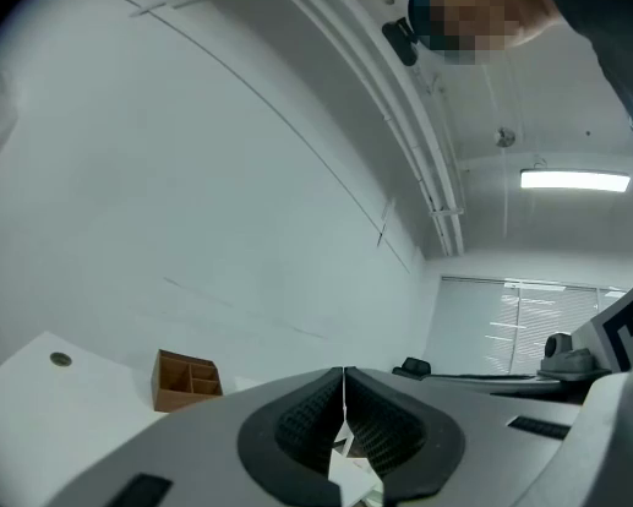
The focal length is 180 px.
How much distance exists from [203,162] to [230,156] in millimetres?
138

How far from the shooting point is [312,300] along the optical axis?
1155mm

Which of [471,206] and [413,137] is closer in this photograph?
[413,137]

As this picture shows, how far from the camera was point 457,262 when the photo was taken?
2.178 meters

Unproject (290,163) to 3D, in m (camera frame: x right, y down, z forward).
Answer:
(-0.162, -0.544, 1.088)

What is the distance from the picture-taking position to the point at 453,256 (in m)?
2.259

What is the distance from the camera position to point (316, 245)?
119.8cm

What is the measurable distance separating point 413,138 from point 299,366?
1943mm

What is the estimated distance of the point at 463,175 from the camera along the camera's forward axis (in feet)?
7.055

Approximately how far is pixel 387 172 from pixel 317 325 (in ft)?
5.711

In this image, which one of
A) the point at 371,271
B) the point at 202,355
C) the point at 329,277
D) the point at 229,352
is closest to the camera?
the point at 202,355

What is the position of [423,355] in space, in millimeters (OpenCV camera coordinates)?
(1309, 1266, 1845)

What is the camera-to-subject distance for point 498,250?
1834mm

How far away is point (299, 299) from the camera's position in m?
1.091

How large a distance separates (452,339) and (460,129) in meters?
2.701

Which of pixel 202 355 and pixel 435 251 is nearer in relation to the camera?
pixel 202 355

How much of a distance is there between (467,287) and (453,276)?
247mm

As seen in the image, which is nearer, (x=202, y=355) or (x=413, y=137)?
(x=202, y=355)

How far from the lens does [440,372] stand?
5.269 feet

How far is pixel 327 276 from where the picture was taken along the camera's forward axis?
4.085ft

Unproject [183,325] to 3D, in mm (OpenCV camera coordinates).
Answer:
(-590, 291, 695)

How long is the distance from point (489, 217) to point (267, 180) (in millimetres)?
3131

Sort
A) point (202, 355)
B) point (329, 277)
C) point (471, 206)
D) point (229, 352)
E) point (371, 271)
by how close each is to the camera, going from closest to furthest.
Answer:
point (202, 355) → point (229, 352) → point (329, 277) → point (371, 271) → point (471, 206)
